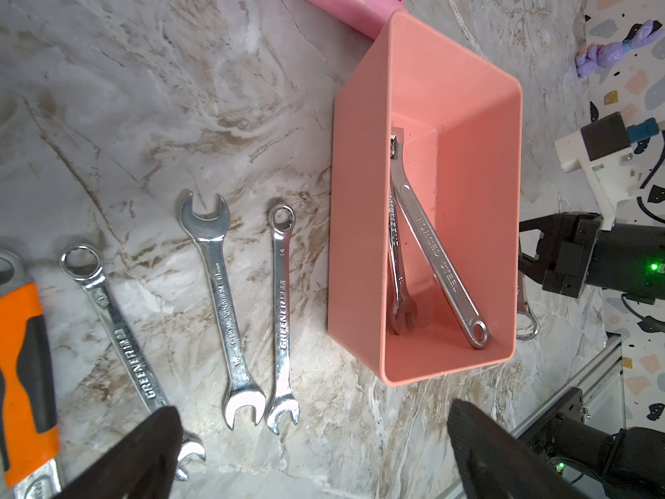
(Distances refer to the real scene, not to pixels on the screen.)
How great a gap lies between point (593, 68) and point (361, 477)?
0.684 m

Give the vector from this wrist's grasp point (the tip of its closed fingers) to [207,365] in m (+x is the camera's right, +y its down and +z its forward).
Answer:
(-0.088, 0.027, 0.108)

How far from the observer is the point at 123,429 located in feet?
0.567

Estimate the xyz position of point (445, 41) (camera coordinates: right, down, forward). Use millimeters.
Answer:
(78, -135, 206)

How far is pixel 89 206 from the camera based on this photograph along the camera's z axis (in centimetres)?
16.6

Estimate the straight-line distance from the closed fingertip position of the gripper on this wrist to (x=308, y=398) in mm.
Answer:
167

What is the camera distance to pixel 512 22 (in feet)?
1.371

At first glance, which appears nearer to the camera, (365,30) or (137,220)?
(137,220)

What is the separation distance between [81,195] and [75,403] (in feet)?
0.396

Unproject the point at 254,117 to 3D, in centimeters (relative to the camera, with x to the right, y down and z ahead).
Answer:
(-6.3, -9.8, 22.3)

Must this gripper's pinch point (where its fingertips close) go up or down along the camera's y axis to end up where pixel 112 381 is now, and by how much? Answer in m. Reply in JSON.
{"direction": "down", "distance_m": 0.026}

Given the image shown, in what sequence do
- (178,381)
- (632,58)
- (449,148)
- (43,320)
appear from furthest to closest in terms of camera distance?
(632,58) > (449,148) > (178,381) > (43,320)

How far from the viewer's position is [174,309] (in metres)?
0.191

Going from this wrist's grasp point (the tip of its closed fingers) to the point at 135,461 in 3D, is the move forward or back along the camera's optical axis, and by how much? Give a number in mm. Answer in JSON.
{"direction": "back", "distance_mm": 26}

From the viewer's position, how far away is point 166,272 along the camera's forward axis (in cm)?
18.9

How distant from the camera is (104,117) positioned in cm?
17.1

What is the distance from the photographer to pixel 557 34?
19.17 inches

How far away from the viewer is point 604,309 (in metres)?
0.620

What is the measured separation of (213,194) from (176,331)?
96 millimetres

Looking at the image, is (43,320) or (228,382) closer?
(43,320)

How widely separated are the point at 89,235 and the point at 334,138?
0.647 feet

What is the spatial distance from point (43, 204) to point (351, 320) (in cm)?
20.8

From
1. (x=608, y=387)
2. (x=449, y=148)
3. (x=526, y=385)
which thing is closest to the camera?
(x=449, y=148)

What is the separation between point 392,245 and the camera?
0.932 feet

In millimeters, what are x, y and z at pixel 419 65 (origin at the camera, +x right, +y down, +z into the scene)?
(67, -133, 227)

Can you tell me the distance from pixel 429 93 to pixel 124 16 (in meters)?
0.236
